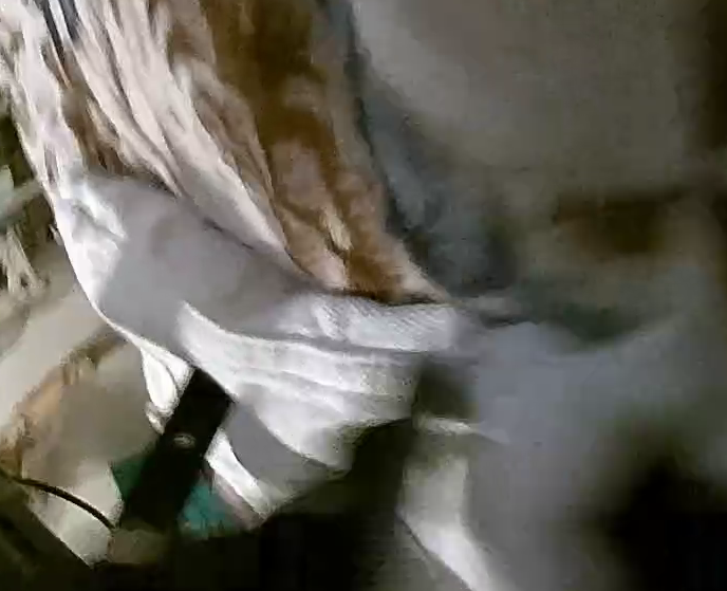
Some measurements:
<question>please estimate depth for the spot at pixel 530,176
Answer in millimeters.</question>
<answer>85</answer>
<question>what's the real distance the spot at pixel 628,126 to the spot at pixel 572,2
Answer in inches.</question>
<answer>0.6</answer>
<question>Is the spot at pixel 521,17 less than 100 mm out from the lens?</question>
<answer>Yes.</answer>
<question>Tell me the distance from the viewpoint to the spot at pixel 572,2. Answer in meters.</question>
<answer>0.063</answer>
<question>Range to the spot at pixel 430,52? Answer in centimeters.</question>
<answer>8.6</answer>
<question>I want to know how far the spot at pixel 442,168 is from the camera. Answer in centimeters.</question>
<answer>9.9</answer>
